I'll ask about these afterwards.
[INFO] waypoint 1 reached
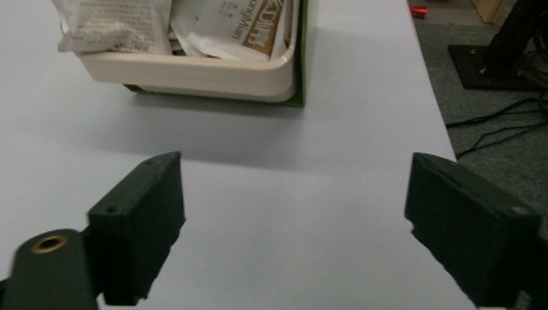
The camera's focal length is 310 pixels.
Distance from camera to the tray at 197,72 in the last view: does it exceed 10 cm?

yes

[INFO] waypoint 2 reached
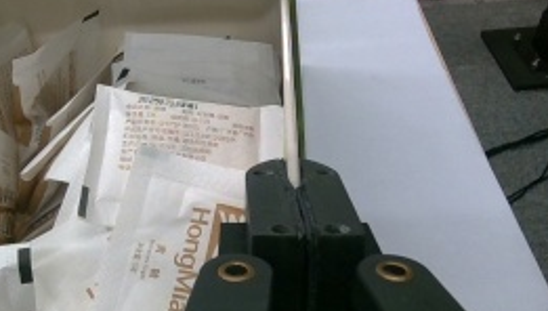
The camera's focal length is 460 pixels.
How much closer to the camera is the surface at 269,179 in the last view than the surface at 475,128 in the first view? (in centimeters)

100.6 cm

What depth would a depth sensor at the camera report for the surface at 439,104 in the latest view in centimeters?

about 27.6 cm

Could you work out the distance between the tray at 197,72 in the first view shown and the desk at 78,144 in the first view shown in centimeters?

about 11.8 cm

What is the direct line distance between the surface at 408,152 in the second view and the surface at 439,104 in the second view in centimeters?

about 4.6 cm

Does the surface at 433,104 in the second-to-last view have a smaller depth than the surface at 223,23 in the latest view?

no

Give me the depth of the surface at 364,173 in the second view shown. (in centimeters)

about 24.3 cm

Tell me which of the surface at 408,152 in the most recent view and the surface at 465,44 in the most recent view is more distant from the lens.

the surface at 465,44 in the most recent view

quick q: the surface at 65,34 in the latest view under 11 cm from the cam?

no

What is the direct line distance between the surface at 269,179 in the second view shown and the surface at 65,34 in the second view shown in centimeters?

about 13.4 cm

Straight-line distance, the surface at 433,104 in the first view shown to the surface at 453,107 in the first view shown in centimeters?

about 112.3 cm

